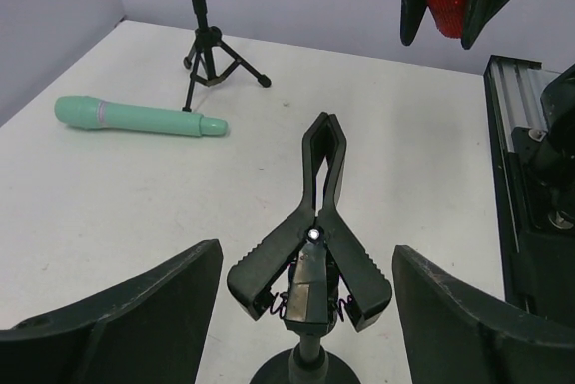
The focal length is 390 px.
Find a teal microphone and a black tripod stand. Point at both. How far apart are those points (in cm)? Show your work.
Teal microphone: pixel (83, 112), depth: about 53.5 cm
Black tripod stand: pixel (207, 36), depth: about 56.1 cm
Gap across the image: about 20.0 cm
Depth gap = 56.1 - 53.5 = 2.6 cm
Straight-line distance = sqrt(gap across the image^2 + depth gap^2) = sqrt(20.0^2 + 2.6^2) = 20.2 cm
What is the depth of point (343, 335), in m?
0.389
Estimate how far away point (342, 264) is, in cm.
12.7
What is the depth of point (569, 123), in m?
0.442
